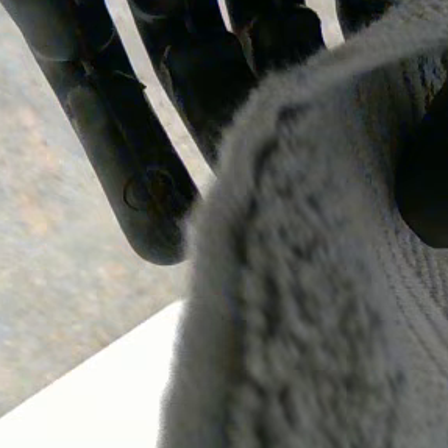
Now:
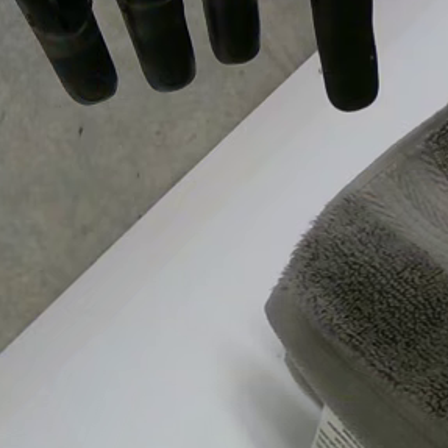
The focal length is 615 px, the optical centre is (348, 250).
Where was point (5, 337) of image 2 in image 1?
[46, 379]
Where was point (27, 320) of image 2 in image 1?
[69, 366]
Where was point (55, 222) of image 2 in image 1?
[117, 280]
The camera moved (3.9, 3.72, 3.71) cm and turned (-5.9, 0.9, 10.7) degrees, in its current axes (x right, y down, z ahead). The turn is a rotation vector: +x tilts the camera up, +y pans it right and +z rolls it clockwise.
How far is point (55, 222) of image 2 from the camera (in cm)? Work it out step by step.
Match in image 1: (117, 280)
Lens distortion: small
With the camera's turn undone = (117, 280) rotated by (5.9, -0.9, -10.7) degrees = (110, 260)
Disparity in x = 110 - 55 = 55 px
Pixels from centre = 110 - 348 = -238 px
Depth = (focal length * move right - pixels from centre * move ahead) / disparity = (615 * 3.9 - (-238) * 3.71) / 55 = (2398.5 - (-882.98)) / 55 = 3281.48 / 55 = 59.7 cm
